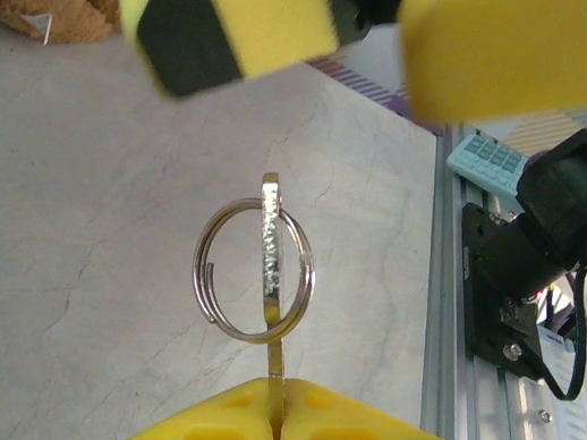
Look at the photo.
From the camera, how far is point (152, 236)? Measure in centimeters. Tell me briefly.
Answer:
The distance between the lens and point (152, 236) is 30.7 centimeters.
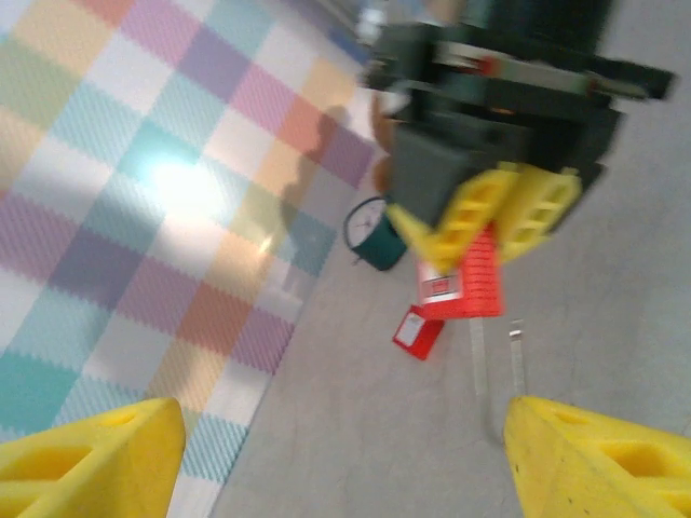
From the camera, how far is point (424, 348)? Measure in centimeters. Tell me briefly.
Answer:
The distance between the lens and point (424, 348) is 41.4 centimeters.
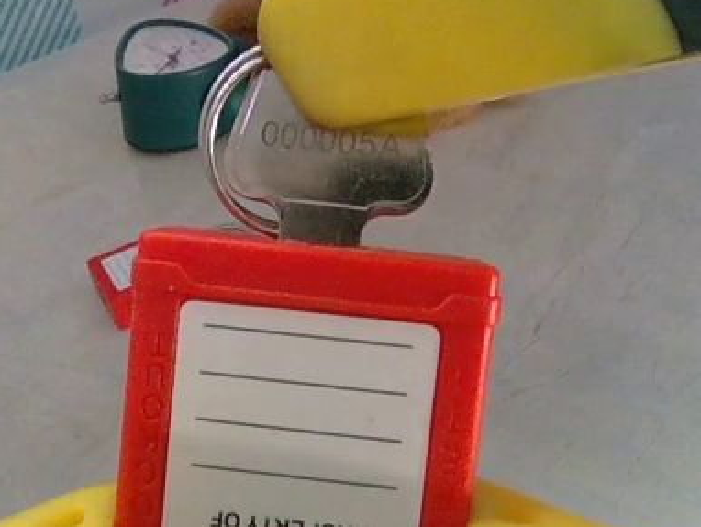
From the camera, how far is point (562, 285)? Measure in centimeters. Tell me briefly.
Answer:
The distance between the lens and point (562, 285) is 37.0 centimeters.
